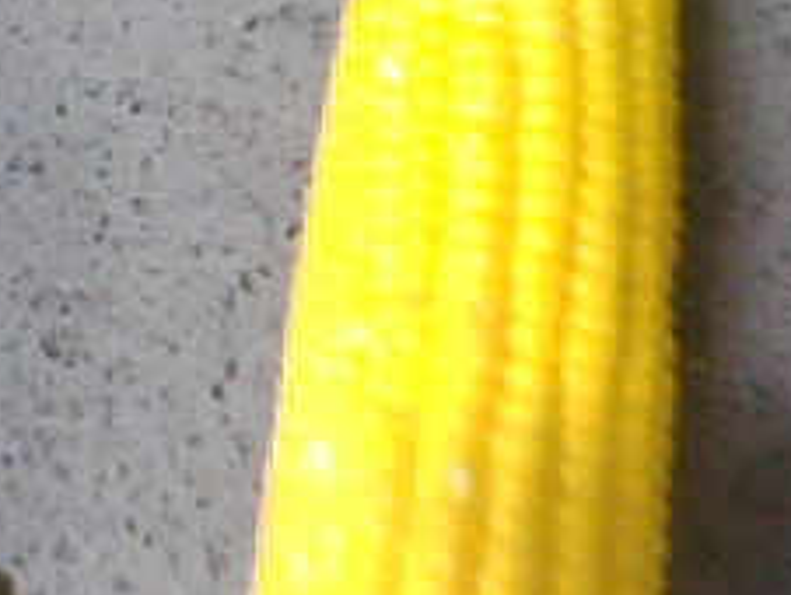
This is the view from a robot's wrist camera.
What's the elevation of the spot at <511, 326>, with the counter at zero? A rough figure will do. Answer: 4 centimeters
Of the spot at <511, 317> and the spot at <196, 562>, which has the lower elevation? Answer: the spot at <196, 562>
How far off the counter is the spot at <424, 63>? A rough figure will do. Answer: 4 centimeters
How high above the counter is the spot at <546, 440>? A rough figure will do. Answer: 4 centimeters
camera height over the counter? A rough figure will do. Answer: 24 centimeters
